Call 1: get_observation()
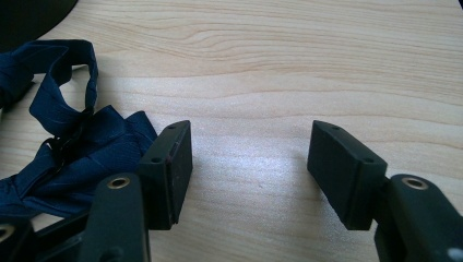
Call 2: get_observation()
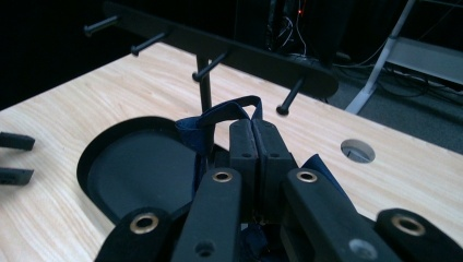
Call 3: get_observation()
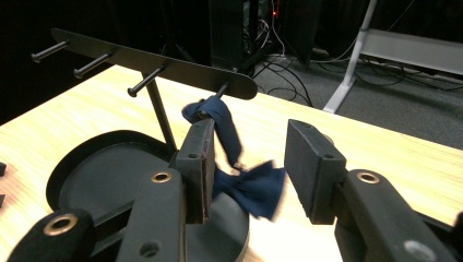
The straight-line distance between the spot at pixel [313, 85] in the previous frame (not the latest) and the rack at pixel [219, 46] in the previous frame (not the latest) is 3.3 inches.
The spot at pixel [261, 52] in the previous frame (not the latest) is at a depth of 7.1 inches.
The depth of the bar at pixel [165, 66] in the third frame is 8.4 inches.
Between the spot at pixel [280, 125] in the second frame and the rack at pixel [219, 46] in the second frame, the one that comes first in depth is the rack at pixel [219, 46] in the second frame.
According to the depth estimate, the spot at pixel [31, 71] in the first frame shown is 4.9 inches from the camera.
